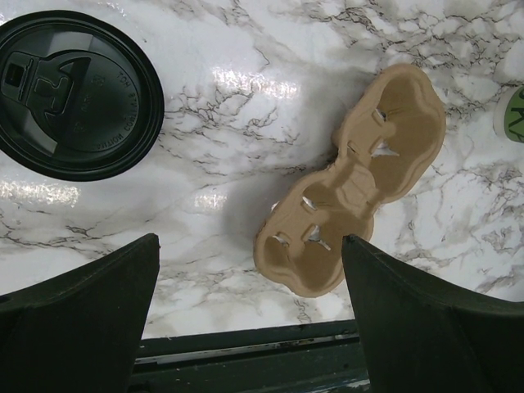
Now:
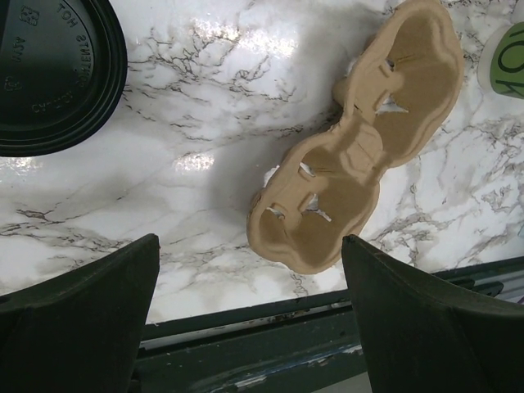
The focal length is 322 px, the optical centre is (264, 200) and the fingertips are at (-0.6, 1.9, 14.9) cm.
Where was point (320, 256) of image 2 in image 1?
[320, 281]
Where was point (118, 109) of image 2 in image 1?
[153, 148]
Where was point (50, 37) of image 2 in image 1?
[110, 94]
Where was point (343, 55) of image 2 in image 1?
[341, 107]
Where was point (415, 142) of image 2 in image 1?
[405, 181]
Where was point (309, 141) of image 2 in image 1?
[308, 177]
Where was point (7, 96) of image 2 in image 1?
[75, 136]
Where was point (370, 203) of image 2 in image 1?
[365, 234]
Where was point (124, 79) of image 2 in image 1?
[160, 125]
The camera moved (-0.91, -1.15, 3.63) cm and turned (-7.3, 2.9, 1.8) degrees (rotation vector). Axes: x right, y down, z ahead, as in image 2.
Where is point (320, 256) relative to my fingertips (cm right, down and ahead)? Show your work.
Match in image 1: (320, 281)
Lens distortion: small
Without the rotation = (320, 281) rotated by (7.3, -2.9, -1.8) degrees = (304, 237)
Disparity in y = 237 − 256 = -19 px
Pixels from centre = 237 − 200 = 37 px
Depth = (focal length × move down − pixels from centre × move ahead) ÷ disparity = (322 × (-1.15) − 37 × 3.63) ÷ (-19) = (-370.3 − 134.31) ÷ (-19) = -504.61 ÷ (-19) = 26.6 cm
Right of the camera = (x − centre x) × depth ÷ focal length = (320 − 264) × 26.6 ÷ 322 = 4.6 cm
Down from the camera = (y − centre y) × depth ÷ focal length = (256 − 200) × 26.6 ÷ 322 = 4.6 cm
Offset = (right, down, depth) − fingertips = (4.6, 4.6, 26.6) − (-0.6, 1.9, 14.9) = (5.2, 2.7, 11.7) cm
If I closed now, would that point be between the fingertips? no
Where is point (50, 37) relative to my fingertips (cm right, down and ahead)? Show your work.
Match in image 1: (110, 94)
Lens distortion: small
Without the rotation = (110, 94) rotated by (7.3, -2.9, -1.8) degrees = (76, 48)
Disparity in x = 76 − 50 = 26 px
Pixels from centre = 76 − 264 = -188 px
Depth = (focal length × move right − pixels from centre × move ahead) ÷ disparity = (322 × (-0.91) − (-188) × 3.63) ÷ 26 = (-293.02 − (-682.44)) ÷ 26 = 389.42 ÷ 26 = 15.0 cm
Right of the camera ≈ -10.1 cm
Down from the camera ≈ -7.7 cm
Offset = (right, down, depth) − fingertips = (-10.1, -7.7, 15.0) − (-0.6, 1.9, 14.9) = (-9.5, -9.6, 0.1) cm
If I closed now, would that point be between the fingertips? no
